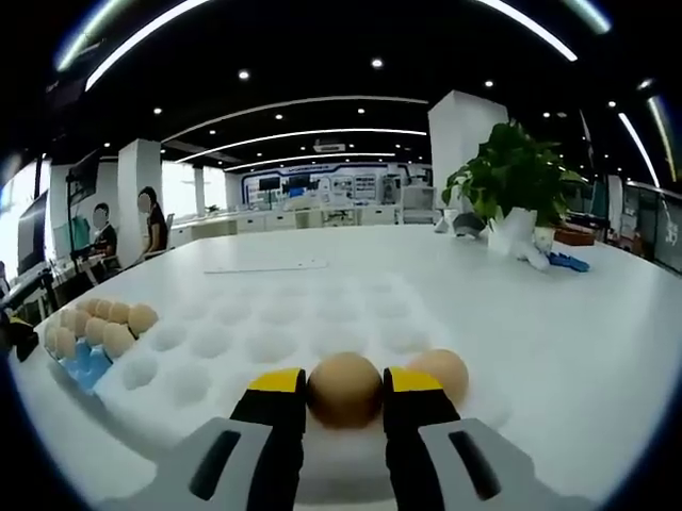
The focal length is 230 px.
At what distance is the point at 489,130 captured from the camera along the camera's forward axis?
244.5 cm

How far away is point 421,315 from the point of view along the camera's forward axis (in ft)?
0.660

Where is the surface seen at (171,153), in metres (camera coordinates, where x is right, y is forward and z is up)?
(-4.296, 3.808, 2.736)

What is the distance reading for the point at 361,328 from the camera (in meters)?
0.189

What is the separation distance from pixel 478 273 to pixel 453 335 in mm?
229

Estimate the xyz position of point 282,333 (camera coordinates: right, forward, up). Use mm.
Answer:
(-53, 182, -60)

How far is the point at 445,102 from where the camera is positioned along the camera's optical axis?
261.0 centimetres

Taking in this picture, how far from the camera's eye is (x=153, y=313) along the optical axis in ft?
0.599

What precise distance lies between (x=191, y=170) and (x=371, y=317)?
6.739m

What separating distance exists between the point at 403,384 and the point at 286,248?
601 mm

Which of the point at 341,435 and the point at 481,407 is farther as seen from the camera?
the point at 481,407

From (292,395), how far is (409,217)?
289.0 centimetres

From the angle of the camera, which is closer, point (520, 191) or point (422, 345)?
point (422, 345)

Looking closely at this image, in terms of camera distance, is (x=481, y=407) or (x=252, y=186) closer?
(x=481, y=407)

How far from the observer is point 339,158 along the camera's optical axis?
5.663 meters

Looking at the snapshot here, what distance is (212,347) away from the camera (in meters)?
0.154

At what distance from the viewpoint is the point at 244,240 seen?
850mm

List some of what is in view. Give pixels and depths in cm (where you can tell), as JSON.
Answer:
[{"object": "brown egg", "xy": [343, 389], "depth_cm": 9.0}, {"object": "white counter", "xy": [597, 320]}]
